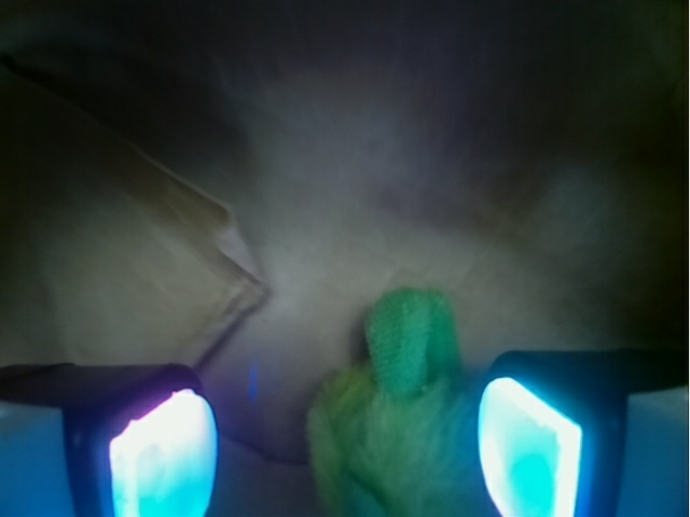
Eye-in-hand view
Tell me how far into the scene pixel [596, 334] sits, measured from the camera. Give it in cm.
~9.7 cm
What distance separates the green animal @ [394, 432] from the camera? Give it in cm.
~6.7 cm
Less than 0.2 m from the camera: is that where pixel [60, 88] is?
yes
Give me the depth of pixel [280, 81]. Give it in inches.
~3.2 in
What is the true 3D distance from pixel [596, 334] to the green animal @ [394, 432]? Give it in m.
~0.073 m
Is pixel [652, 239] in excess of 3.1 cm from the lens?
yes
